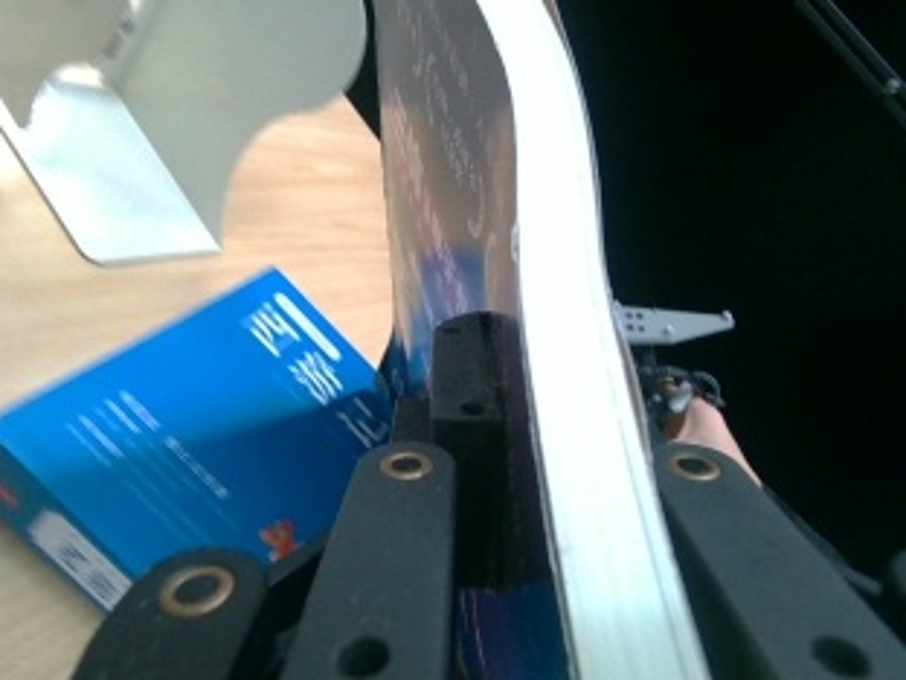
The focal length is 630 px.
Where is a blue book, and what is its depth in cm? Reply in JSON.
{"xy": [187, 448], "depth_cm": 24.6}
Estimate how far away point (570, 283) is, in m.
0.07
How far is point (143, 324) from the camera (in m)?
0.32
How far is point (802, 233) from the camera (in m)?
1.07
